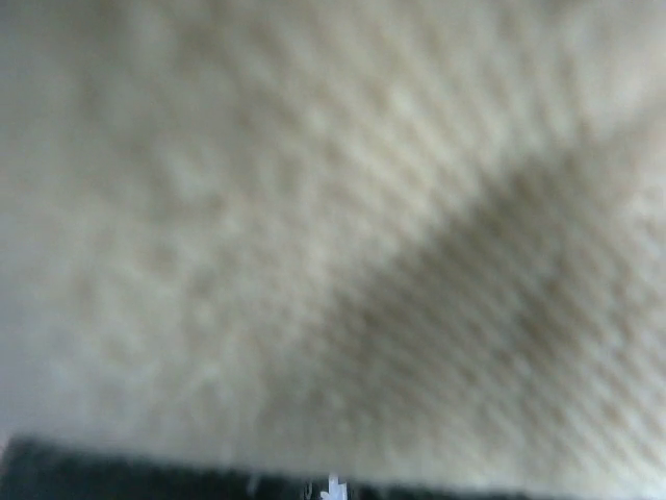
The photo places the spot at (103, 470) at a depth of 2.7 centimetres.
